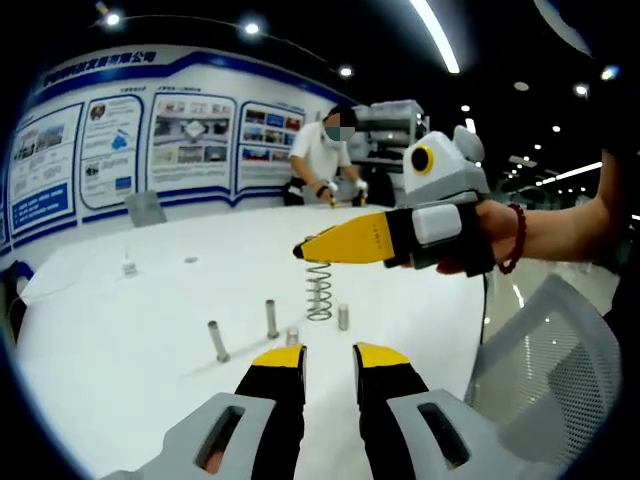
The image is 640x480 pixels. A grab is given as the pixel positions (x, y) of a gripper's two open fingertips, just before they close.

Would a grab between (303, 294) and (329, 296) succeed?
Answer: Yes

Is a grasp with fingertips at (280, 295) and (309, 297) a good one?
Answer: No

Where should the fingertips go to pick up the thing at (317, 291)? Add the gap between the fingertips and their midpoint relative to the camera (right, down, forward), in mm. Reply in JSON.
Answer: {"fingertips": [[307, 298], [329, 298]], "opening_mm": 34, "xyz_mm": [-9, 83, 319]}

